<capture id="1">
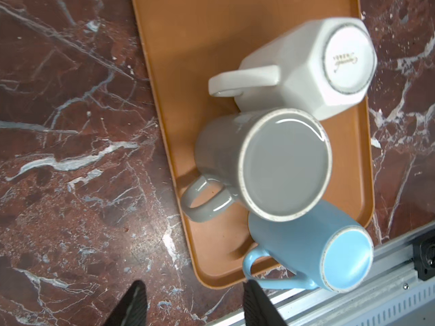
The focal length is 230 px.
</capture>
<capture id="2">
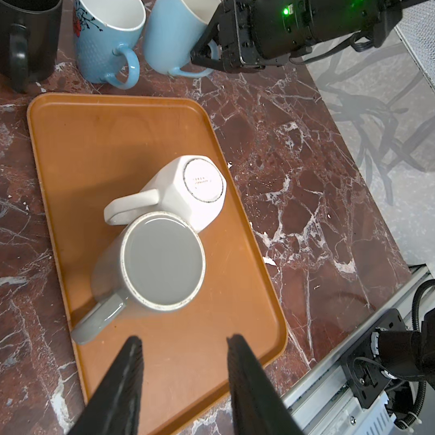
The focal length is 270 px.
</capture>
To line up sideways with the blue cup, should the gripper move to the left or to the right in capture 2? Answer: Left
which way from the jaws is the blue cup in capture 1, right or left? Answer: Right
